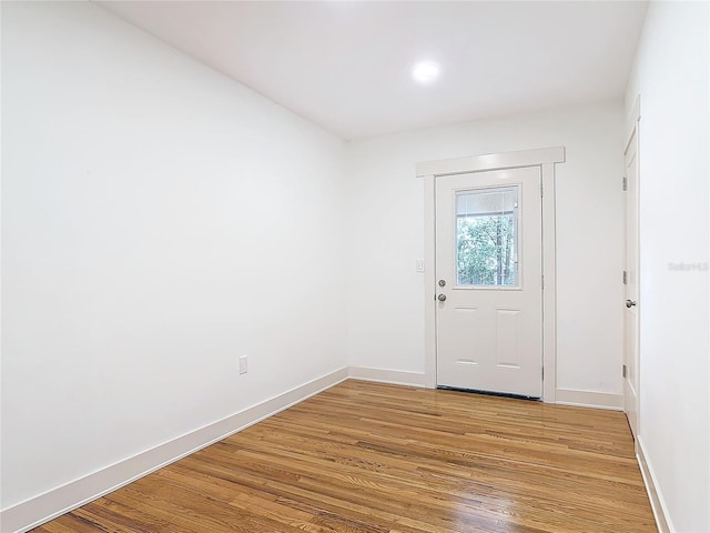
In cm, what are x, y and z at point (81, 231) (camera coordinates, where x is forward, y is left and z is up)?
(211, 136, 17)

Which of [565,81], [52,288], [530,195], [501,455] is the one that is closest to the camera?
[52,288]

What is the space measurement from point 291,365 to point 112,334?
5.39 feet

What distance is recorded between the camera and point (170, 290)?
2570 mm

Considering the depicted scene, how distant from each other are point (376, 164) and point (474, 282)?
1537 mm

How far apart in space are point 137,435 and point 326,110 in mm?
2797

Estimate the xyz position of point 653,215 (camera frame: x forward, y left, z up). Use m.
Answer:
(2.06, -1.45, 0.24)

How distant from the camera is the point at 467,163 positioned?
12.8 feet

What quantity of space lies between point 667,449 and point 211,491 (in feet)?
6.93

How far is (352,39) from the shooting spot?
98.7 inches

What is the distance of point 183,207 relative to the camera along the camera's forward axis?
267cm

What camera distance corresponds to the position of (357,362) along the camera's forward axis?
4.46 meters

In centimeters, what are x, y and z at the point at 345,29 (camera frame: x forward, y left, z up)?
(240, 5, 134)

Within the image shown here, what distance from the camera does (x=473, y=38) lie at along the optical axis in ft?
8.14

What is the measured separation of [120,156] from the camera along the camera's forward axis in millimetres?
2297

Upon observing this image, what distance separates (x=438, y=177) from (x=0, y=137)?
127 inches

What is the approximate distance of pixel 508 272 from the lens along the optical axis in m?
3.78

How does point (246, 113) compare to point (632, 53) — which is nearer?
point (632, 53)

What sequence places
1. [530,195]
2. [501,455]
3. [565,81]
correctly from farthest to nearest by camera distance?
[530,195] > [565,81] > [501,455]

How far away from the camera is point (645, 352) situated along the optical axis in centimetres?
228

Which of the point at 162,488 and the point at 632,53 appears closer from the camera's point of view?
the point at 162,488

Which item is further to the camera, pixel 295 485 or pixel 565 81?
pixel 565 81

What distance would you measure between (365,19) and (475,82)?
1.13 metres
